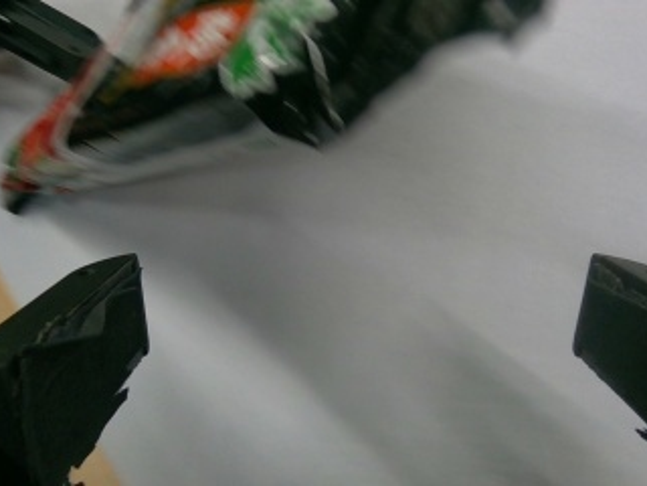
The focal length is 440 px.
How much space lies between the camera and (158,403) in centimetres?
15.0

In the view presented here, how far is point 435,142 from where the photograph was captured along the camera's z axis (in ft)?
0.57

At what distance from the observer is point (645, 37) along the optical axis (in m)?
0.18

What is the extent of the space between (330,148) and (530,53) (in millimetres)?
93

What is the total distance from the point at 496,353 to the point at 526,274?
0.094 ft

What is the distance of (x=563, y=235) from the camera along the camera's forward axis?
0.15m

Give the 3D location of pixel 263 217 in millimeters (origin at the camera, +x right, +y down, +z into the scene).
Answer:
(-24, -10, 175)

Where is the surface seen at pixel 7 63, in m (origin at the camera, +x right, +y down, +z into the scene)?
(-0.184, -0.104, 0.252)

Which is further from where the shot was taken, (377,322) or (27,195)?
(27,195)

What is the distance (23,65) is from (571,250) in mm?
293

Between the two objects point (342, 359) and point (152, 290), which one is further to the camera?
point (152, 290)

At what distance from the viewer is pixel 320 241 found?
0.17 meters

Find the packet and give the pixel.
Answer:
[227,61]

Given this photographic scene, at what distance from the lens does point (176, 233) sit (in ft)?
0.59

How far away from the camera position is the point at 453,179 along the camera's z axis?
0.544ft

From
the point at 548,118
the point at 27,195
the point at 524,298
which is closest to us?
the point at 524,298

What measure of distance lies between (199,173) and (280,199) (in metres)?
0.04

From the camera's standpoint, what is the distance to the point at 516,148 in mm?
166
